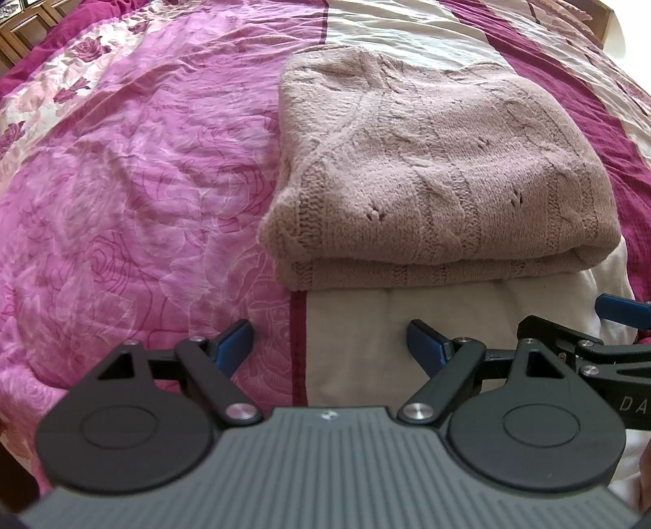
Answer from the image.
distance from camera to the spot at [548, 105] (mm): 152
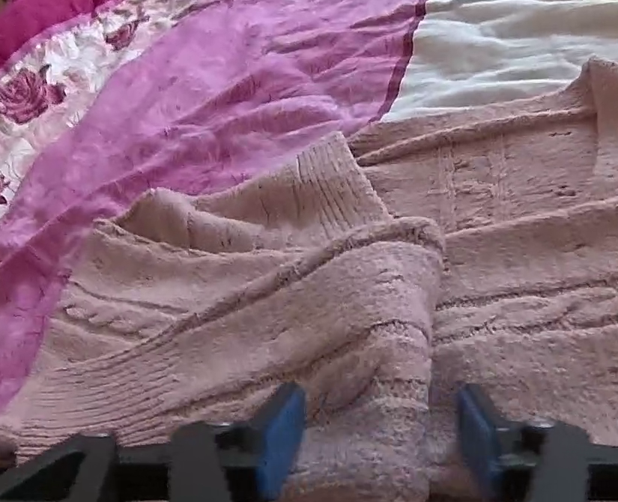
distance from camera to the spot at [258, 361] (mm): 199
